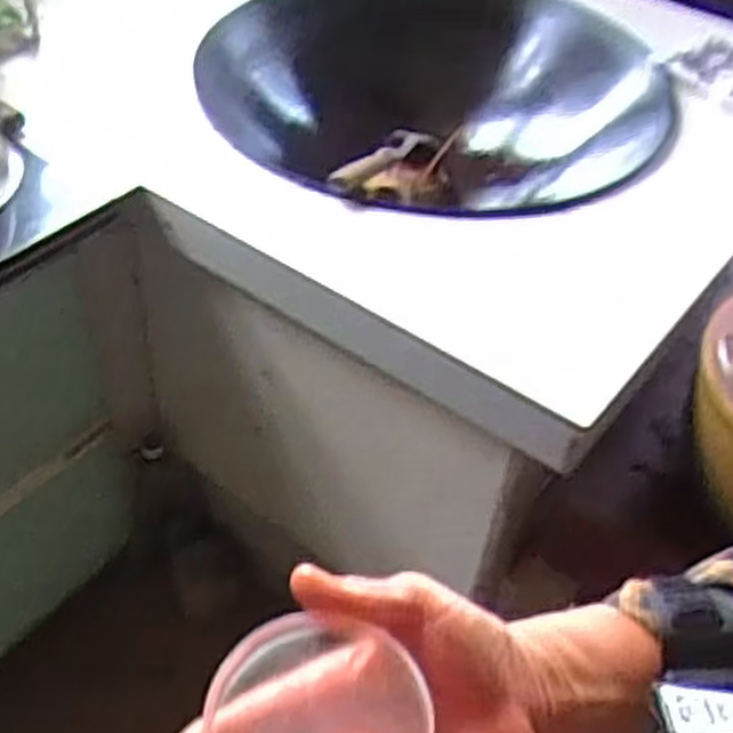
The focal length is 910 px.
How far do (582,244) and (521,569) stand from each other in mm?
410

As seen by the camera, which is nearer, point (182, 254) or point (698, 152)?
point (182, 254)

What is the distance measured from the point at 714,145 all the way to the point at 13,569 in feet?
3.622

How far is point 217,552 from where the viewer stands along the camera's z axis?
4.661 ft

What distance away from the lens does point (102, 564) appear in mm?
1353

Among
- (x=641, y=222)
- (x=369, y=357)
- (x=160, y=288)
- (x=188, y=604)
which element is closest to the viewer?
(x=369, y=357)

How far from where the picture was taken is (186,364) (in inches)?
44.09

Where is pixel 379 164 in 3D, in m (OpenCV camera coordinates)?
(0.015, -0.241, 1.106)

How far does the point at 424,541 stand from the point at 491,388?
1.077 feet

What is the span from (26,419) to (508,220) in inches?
24.66

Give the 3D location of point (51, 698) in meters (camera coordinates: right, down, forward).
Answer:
(-0.458, 0.483, 1.304)

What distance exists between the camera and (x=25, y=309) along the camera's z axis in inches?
39.23

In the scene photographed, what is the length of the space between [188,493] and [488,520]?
54.4 centimetres

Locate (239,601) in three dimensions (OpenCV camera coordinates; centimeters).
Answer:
(-20.2, 37.2, 143.4)

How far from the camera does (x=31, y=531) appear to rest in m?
1.246

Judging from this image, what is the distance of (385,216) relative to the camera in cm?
102.2

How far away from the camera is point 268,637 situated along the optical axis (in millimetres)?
362

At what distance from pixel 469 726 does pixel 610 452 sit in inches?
29.19

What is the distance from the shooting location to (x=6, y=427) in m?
1.105

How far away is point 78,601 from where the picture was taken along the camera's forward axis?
1.353 metres

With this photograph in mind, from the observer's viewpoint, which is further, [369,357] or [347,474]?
[347,474]

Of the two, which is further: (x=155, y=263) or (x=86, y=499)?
(x=86, y=499)

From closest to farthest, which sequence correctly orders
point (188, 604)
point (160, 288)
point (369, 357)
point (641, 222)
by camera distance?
point (369, 357), point (160, 288), point (641, 222), point (188, 604)
